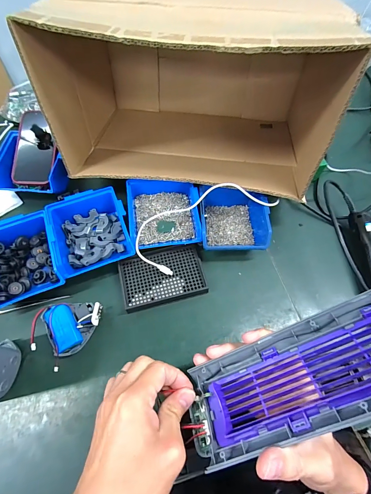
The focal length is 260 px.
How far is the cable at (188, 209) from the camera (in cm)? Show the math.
Edges: (135, 251), (278, 200)
True size ≈ 25.6 cm
Size in the image = sqrt((278 - 135)^2 + (251 - 200)^2) = 152 px
Distance = focal length * true size / size in the image = 260 * 25.6 / 152 = 43.8 cm
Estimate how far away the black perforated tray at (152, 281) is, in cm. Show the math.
Edges: (121, 287), (201, 266)
True size ≈ 13.7 cm
Size in the image = sqrt((201 - 121)^2 + (287 - 266)^2) = 83 px
Distance = focal length * true size / size in the image = 260 * 13.7 / 83 = 42.9 cm
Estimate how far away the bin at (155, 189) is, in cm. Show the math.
Edges: (127, 214), (199, 214)
True size ≈ 12.6 cm
Size in the image = 199 - 127 = 72 px
Distance = focal length * true size / size in the image = 260 * 12.6 / 72 = 45.5 cm
